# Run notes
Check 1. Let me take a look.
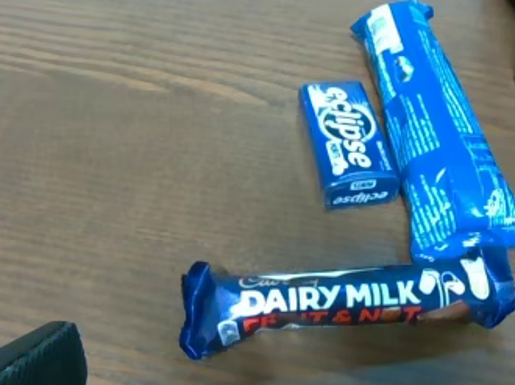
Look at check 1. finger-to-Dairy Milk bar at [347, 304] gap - 117 mm
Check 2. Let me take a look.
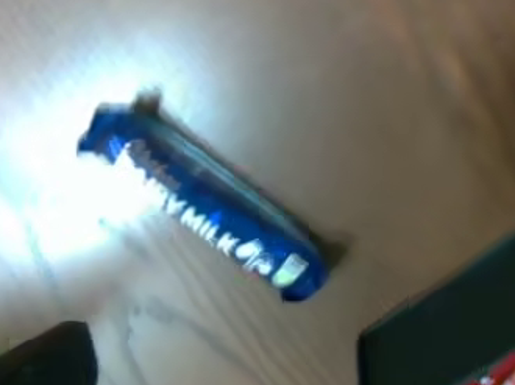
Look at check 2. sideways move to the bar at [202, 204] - 56 mm left
